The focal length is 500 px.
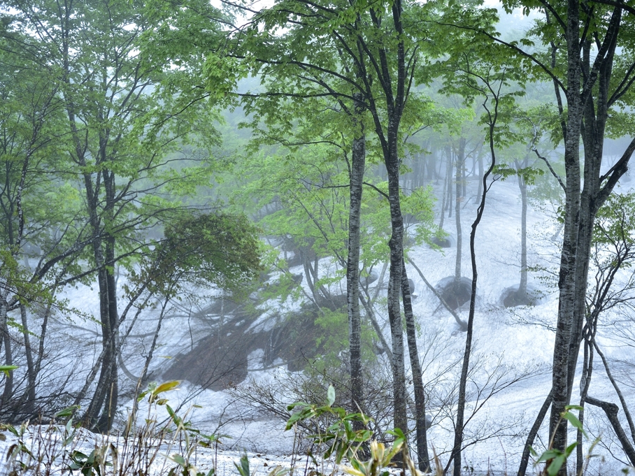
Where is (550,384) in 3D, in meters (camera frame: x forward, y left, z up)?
(15.35, -7.24, -4.56)

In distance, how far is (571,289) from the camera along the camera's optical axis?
5.13m

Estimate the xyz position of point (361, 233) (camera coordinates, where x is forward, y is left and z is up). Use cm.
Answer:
(1815, -162, 15)

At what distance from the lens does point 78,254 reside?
12522 mm

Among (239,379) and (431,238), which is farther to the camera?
(431,238)

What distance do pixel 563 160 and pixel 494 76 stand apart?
70.0ft

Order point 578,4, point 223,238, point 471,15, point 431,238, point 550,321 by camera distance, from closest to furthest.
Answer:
point 578,4 → point 471,15 → point 223,238 → point 550,321 → point 431,238

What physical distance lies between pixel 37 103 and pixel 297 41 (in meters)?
5.38

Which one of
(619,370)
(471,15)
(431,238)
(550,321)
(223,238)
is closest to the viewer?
(471,15)

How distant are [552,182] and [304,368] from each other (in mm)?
17218

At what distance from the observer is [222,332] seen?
21.6m

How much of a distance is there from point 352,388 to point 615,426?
3518mm

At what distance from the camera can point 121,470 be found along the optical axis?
171cm

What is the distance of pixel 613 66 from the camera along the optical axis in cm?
911

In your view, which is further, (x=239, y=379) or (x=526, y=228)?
(x=526, y=228)

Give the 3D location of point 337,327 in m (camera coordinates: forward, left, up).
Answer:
(17.39, -0.70, -3.11)

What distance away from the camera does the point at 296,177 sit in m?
14.7

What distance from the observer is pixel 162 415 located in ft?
57.9

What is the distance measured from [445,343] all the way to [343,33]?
14422 millimetres

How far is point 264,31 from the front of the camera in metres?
7.36

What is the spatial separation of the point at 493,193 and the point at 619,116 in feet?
82.1

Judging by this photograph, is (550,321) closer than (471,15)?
No

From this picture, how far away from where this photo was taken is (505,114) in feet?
27.0
